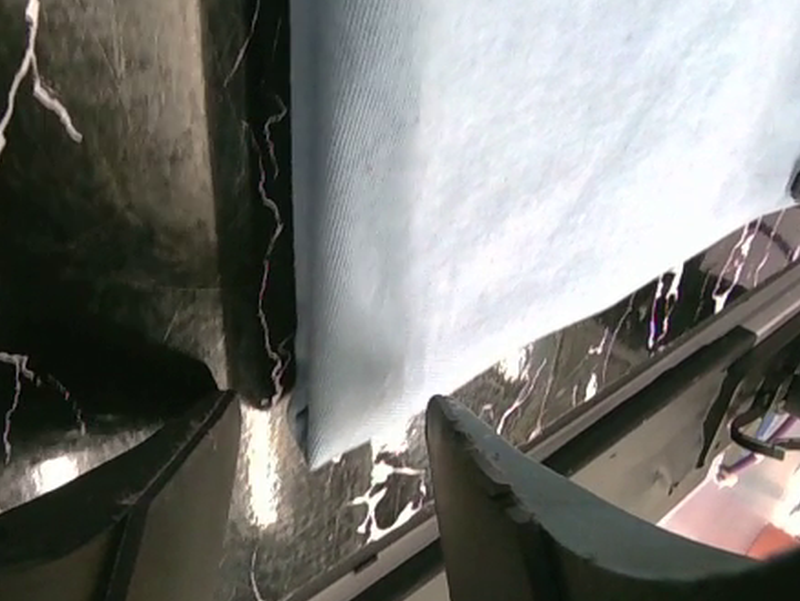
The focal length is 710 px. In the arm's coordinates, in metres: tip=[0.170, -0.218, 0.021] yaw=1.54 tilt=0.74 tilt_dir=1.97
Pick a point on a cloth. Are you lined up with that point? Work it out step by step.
Cloth: at (561, 77)
Going straight down, the gripper lands at: (326, 413)
Error right in the picture ≈ 0.059 m
Error up in the picture ≈ 0.061 m
Picture right, in the arm's axes = (cos(yaw), sin(yaw)) = (cos(1.54), sin(1.54)) = (0.031, 1.000)
Picture up, in the arm's axes = (-sin(yaw), cos(yaw)) = (-1.000, 0.031)
Move = error right · picture right + error up · picture up = 0.059 · (0.031, 1.000) + 0.061 · (-1.000, 0.031) = (-0.059, 0.061) m
Goal = tip + move = (0.170, -0.218) + (-0.059, 0.061) = (0.111, -0.157) m
Distance to move = √((-0.059)² + 0.061²) = 0.085 m
Lined up (within 0.02 m)? 0.085 ≥ 0.02, so no
